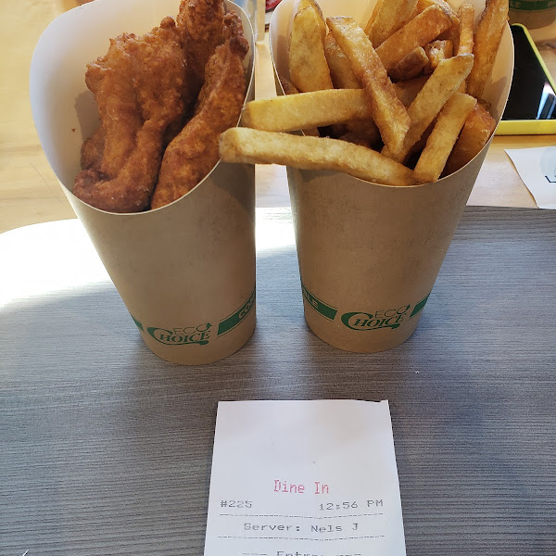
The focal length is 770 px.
the golden french fry located at [310, 155] longest visible dimension - 8.8 centimetres
grip width for the golden french fry located at [310, 155] - 1.4 centimetres
depth to the fried chicken tender located at [207, 118] - 36.6 centimetres
the golden french fry located at [310, 155]–the fried chicken tender located at [207, 118] distance - 5.5 centimetres
